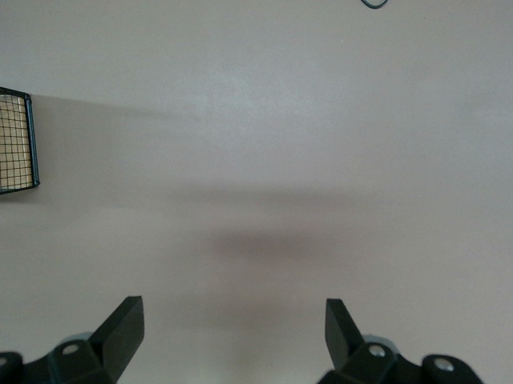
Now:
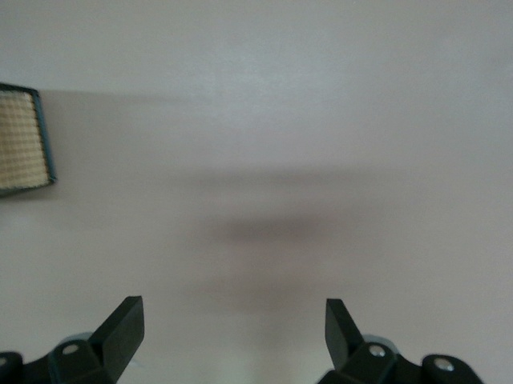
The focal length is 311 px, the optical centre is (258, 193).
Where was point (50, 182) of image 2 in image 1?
[33, 186]
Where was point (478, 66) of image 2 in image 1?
[452, 108]
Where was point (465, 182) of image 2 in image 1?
[437, 215]
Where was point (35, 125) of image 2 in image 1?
[24, 128]
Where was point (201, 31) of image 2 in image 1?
[196, 53]
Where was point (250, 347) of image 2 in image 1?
[220, 366]
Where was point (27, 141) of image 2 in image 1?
[15, 143]
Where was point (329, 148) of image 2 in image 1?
[310, 173]
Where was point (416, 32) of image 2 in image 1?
[397, 72]
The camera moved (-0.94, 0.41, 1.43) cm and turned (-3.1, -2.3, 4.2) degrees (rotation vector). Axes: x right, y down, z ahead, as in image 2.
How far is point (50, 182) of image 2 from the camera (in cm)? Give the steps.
Match in image 1: (33, 186)
Lens distortion: small
With the camera's turn undone = (33, 186) rotated by (3.1, 2.3, -4.2) degrees = (51, 185)
Parallax in y = 185 - 182 = 3 px, too small to triangulate
Depth by eye ≈ 52.9 cm
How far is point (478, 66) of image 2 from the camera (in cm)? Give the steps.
Match in image 1: (452, 108)
Lens distortion: small
With the camera's turn undone = (452, 108) rotated by (3.1, 2.3, -4.2) degrees = (466, 72)
Parallax in x = 466 - 478 = -12 px
Pixels from centre = 466 - 258 = 208 px
Depth = (focal length * move right - pixels from centre * move ahead) / parallax = (311 * (-0.94) - 208 * 1.43) / (-12) = (-292.34 - 297.44) / (-12) = -589.78 / (-12) = 49.1 cm
